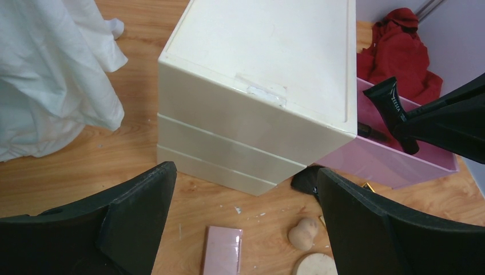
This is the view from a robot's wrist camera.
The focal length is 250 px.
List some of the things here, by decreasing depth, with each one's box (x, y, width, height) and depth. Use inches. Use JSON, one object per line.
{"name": "red cloth", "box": [357, 8, 86, 97], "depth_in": 26.1}
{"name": "black plastic object", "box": [291, 165, 33, 36], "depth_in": 17.4}
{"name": "beige round object", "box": [288, 218, 31, 33], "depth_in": 14.7}
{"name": "pink rectangular block", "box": [203, 226, 39, 49], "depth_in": 14.0}
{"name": "black plastic object", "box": [364, 73, 121, 91], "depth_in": 8.4}
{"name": "white box", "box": [158, 0, 199, 180], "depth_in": 8.1}
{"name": "white cloth", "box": [0, 0, 128, 161], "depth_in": 7.0}

